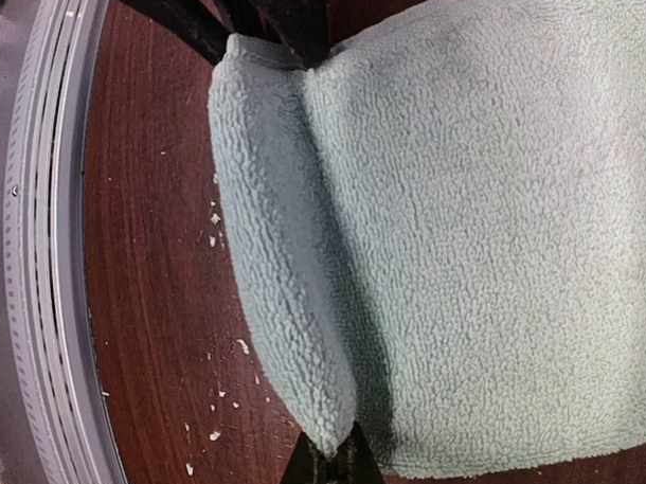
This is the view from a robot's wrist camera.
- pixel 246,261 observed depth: 8.3 centimeters
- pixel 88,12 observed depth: 18.9 centimeters
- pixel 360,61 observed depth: 9.4 centimeters
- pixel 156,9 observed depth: 8.0 centimeters
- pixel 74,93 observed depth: 18.9 centimeters
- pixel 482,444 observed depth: 7.7 centimeters
